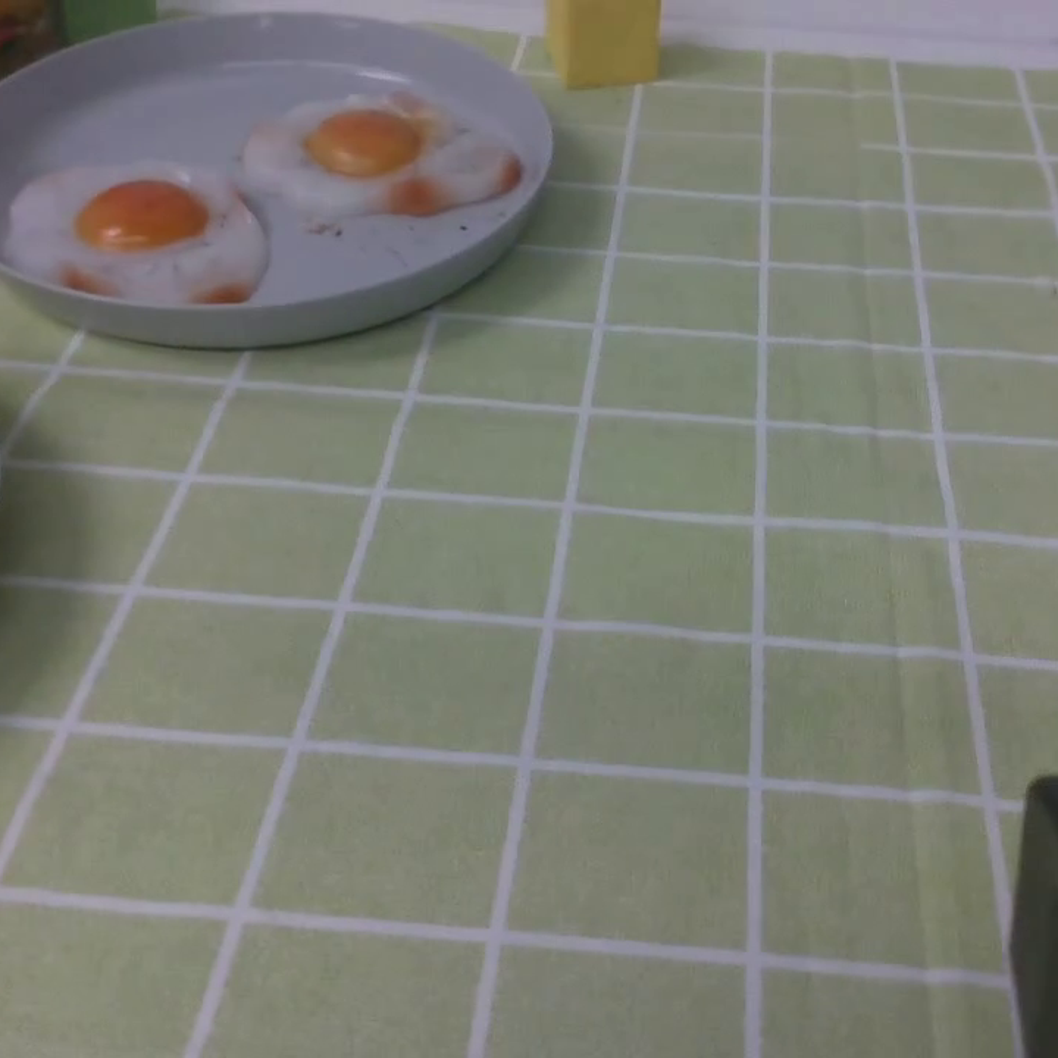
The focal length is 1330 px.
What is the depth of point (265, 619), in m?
0.302
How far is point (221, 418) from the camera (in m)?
0.352
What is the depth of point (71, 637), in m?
0.296
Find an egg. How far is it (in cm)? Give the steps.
Pixel: (135, 232)
Edges: (10, 212), (267, 248)
Size in pixels = √((267 − 10)² + (248 − 212)²) = 260 px
True size ≈ 7.9 cm
Depth = focal length × true size ÷ size in pixels = 1330 × 7.9 ÷ 260 = 40.4 cm
